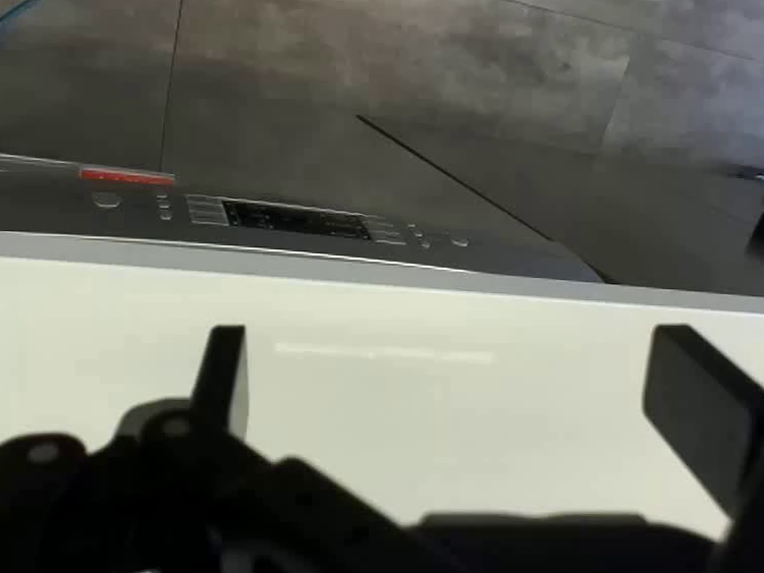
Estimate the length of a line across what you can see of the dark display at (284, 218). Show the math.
Physical size: about 11.6 cm
Endpoints: (226, 212), (364, 227)
Size in pixels = sqrt((364 - 226)^2 + (227 - 212)^2) = 139 px
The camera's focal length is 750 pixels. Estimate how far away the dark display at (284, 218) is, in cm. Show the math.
Depth = focal length * physical size / size in pixels = 750 * 11.6 / 139 = 62.6 cm
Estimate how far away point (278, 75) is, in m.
1.33
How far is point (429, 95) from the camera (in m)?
1.43
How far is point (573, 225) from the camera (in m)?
0.85
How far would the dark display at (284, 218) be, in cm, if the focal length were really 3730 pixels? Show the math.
Depth = focal length * physical size / size in pixels = 3730 * 11.6 / 139 = 311.3 cm
